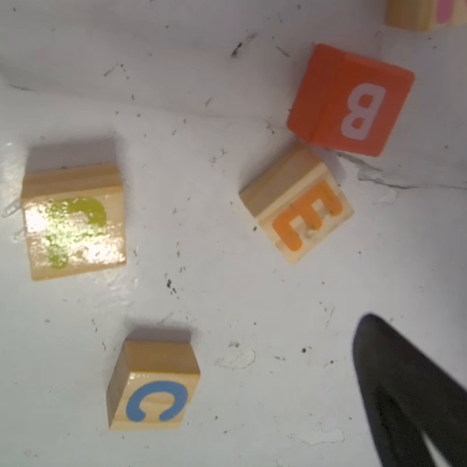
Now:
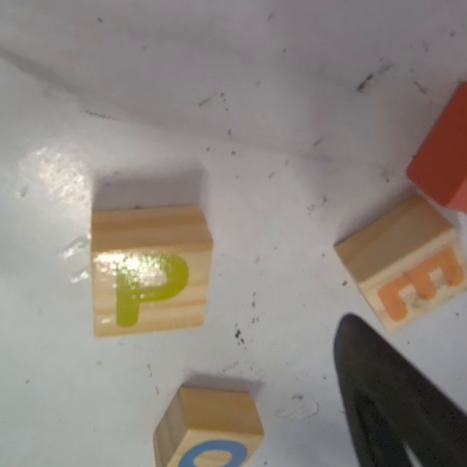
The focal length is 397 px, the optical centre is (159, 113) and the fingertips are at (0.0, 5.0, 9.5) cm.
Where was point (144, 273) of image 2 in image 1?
[70, 221]
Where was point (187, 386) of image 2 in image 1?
[130, 339]
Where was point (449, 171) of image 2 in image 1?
[311, 115]
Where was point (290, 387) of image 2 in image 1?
[225, 334]
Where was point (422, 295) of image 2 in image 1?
[310, 226]
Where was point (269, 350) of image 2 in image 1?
[200, 298]
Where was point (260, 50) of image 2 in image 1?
[148, 27]
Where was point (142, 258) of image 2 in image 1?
[66, 208]
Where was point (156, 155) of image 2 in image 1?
[74, 121]
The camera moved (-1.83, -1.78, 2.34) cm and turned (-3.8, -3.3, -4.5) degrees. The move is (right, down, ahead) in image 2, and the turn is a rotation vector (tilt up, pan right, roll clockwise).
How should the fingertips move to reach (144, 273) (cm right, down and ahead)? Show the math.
Same point in image 1: (70, 221)
Lens distortion: small
Without the rotation = (70, 221) rotated by (3.8, 3.3, 4.5) degrees = (88, 186)
Disparity in y = 186 - 273 = -87 px
Pixels from centre = 186 - 113 = 73 px
Depth = (focal length * move down - pixels from centre * move ahead) / disparity = (397 * (-1.78) - 73 * 2.34) / (-87) = (-706.66 - 170.82) / (-87) = -877.48 / (-87) = 10.1 cm
Right of the camera ≈ -0.4 cm
Down from the camera ≈ 3.8 cm
From the fingertips = (right, down, depth) - fingertips = (-0.4, 3.8, 10.1) - (0.0, 5.0, 9.5) = (-0.4, -1.2, 0.6) cm
Between the fingers? maybe
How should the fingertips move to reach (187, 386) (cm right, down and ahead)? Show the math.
Same point in image 1: (130, 339)
Lens distortion: small
Without the rotation = (130, 339) rotated by (3.8, 3.3, 4.5) degrees = (138, 303)
Disparity in y = 303 - 386 = -83 px
Pixels from centre = 303 - 113 = 190 px
Depth = (focal length * move down - pixels from centre * move ahead) / disparity = (397 * (-1.78) - 190 * 2.34) / (-83) = (-706.66 - 444.6) / (-83) = -1151.26 / (-83) = 13.9 cm
Right of the camera ≈ 1.0 cm
Down from the camera ≈ 8.9 cm
From the fingertips = (right, down, depth) - fingertips = (1.0, 8.9, 13.9) - (0.0, 5.0, 9.5) = (1.0, 3.9, 4.4) cm
Between the fingers? no
